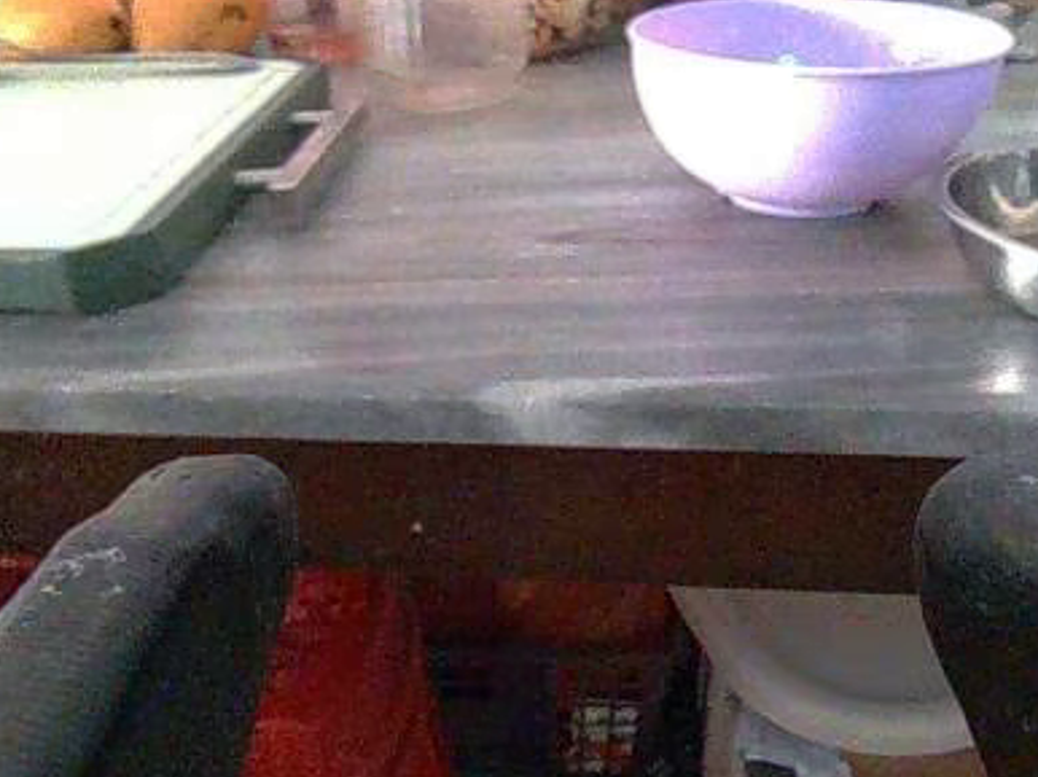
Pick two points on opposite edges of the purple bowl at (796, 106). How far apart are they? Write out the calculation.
Physical span ≈ 12.1 cm
Opposite edges: (641, 106), (985, 106)
Span in pixels = 985 − 641 = 344 px
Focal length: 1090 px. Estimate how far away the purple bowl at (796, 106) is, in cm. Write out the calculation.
Depth = focal length × physical span / span in pixels = 1090 × 12.1 / 344 = 38.3 cm
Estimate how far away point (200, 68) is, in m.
0.56
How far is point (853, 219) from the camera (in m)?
0.41
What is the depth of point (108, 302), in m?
0.35
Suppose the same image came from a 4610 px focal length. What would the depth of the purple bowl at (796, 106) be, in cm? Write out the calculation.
Depth = focal length × physical span / span in pixels = 4610 × 12.1 / 344 = 162.2 cm
